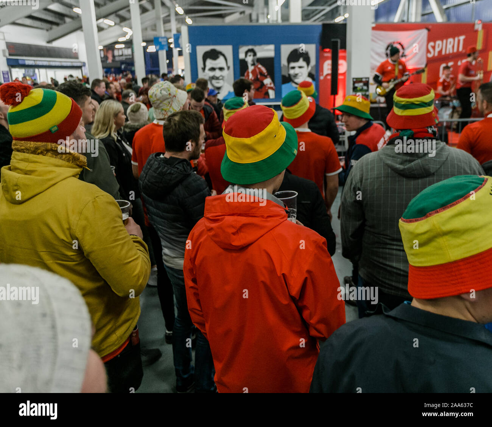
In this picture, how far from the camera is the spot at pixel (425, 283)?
1687 mm
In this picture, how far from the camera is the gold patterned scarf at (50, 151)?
2152 mm
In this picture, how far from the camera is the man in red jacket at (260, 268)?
1953 mm
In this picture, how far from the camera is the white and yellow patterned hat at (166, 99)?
3801 mm
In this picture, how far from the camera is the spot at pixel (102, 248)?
2097 mm
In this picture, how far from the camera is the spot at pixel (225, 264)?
2011 mm
